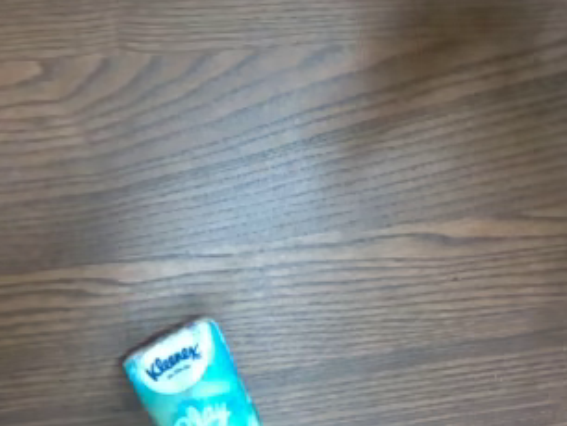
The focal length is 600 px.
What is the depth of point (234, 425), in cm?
30.0
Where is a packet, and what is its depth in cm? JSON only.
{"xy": [182, 371], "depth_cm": 30.4}
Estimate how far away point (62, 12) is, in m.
0.36
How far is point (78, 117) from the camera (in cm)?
35.2
